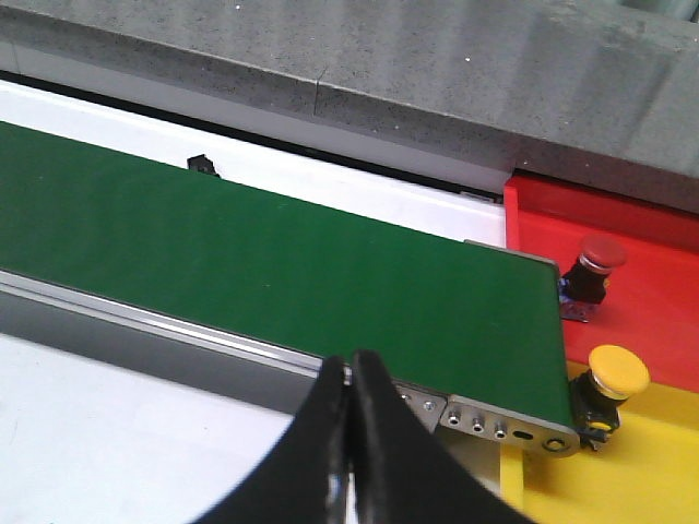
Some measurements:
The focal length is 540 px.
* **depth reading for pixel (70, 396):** 14 inches
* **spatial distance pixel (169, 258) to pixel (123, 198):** 3 inches
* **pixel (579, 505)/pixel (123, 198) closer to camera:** Pixel (579, 505)
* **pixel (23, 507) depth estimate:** 12 inches
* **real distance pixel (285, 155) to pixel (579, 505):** 17 inches
